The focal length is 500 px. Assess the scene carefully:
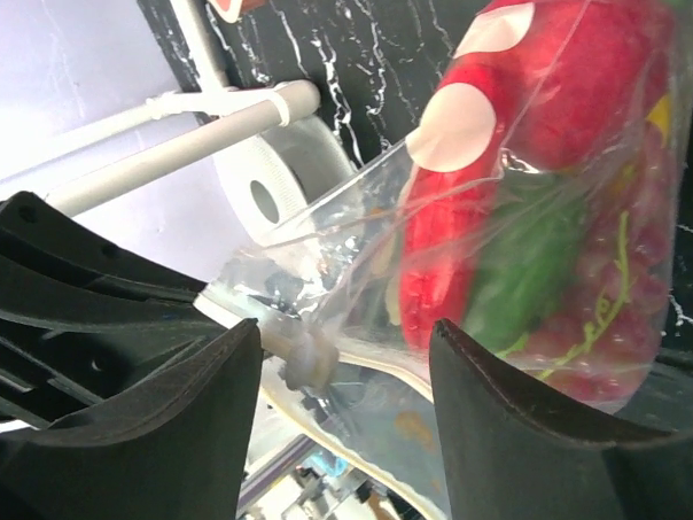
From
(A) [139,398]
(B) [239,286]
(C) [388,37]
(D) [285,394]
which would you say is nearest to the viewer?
(A) [139,398]

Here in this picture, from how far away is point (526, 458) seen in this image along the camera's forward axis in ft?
0.23

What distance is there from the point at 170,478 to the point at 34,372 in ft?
0.46

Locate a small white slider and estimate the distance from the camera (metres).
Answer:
(305, 355), 0.151 metres

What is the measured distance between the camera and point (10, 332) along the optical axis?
17.6 centimetres

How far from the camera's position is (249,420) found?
0.13m

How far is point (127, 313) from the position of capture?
184mm

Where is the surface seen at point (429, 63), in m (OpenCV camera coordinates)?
(0.061, -0.143, 0.362)

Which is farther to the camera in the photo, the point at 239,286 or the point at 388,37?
the point at 388,37

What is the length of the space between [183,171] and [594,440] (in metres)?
0.80

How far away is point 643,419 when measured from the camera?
0.38m

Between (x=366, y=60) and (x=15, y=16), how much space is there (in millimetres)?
545

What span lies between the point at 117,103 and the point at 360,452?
0.73 meters

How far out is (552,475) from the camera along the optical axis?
0.06 meters

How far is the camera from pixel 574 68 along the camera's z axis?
16.3 centimetres

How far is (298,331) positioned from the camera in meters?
0.15

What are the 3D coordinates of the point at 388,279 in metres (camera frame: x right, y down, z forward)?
(0.013, 0.006, 0.158)

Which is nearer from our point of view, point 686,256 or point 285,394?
point 285,394
